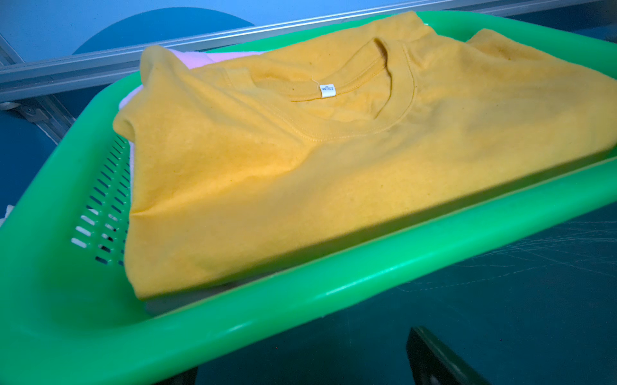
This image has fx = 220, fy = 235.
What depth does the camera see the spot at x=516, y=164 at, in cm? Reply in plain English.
The estimated depth of the spot at x=516, y=164 from the camera is 11.2cm.
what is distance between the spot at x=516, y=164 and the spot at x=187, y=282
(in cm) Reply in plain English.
Going straight from the spot at x=516, y=164 to the spot at x=187, y=282 covers 17.6cm.
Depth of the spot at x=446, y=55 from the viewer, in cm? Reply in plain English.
The z-distance from the camera to the spot at x=446, y=55 is 19.7cm.
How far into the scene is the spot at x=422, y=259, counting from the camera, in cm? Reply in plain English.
In camera coordinates, the spot at x=422, y=259 has a depth of 7.1cm.
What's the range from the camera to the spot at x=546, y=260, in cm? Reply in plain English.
From the viewpoint of this photo, the spot at x=546, y=260 is 15.3cm away.
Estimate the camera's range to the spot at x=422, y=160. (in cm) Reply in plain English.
The z-distance from the camera to the spot at x=422, y=160 is 11.9cm.
